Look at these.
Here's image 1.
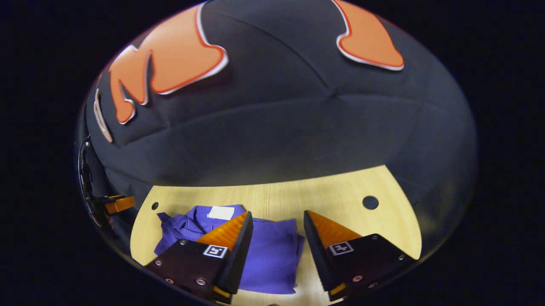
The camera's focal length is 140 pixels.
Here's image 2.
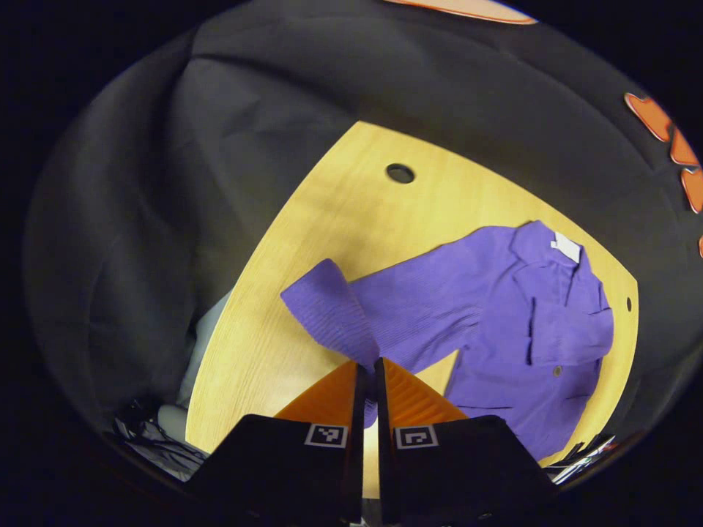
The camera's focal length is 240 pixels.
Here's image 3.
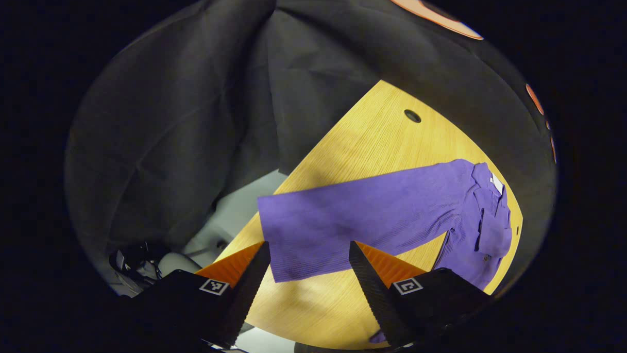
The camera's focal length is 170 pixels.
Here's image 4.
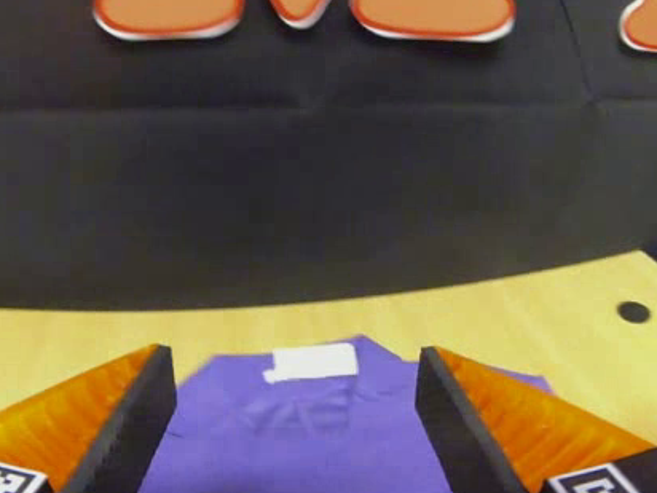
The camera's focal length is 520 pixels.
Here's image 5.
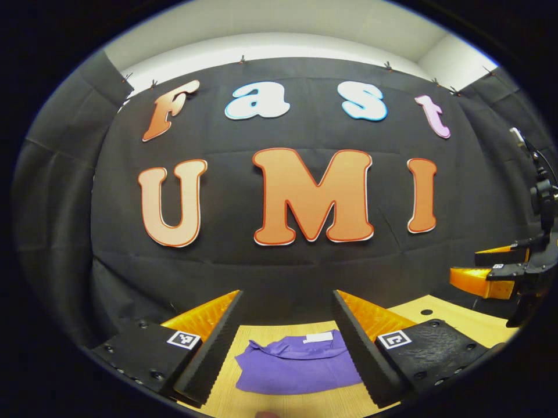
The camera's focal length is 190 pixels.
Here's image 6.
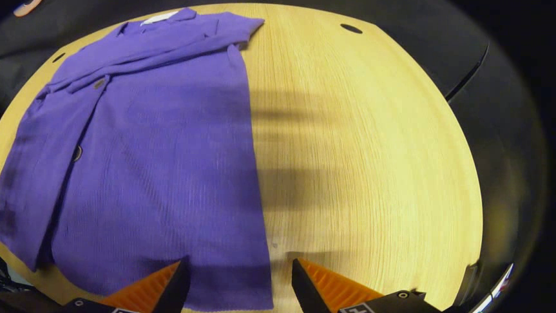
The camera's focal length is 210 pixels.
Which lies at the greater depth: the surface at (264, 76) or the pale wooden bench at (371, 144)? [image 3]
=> surface at (264, 76)
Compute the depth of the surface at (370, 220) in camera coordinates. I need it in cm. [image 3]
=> 23.4
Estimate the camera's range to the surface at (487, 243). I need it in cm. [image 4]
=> 63.6
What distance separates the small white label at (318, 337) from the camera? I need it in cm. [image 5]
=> 48.5
